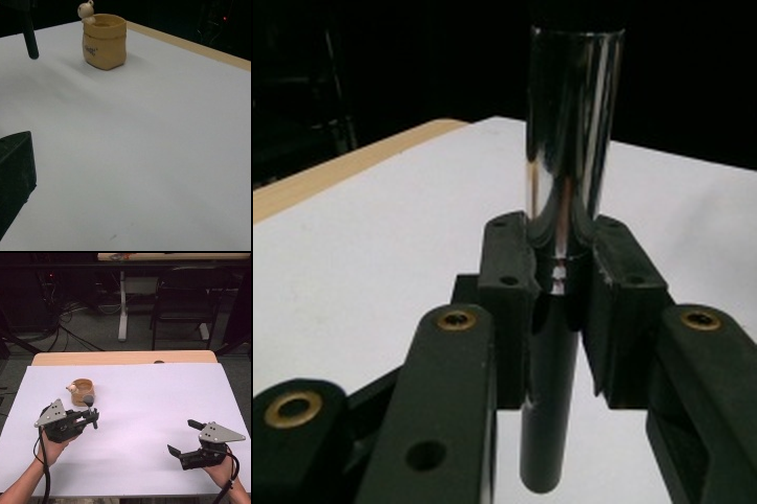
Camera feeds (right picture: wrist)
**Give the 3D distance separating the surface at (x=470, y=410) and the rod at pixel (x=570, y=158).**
Close to 4.7 cm.

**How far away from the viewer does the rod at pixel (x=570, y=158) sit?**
8.2 cm or so.

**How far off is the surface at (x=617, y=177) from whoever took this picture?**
The camera is 48.7 cm from the surface at (x=617, y=177).

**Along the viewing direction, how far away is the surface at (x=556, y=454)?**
I'd say 12.7 cm.

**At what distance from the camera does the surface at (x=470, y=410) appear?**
I'd estimate 5.5 cm.

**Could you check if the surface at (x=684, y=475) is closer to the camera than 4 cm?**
Nope

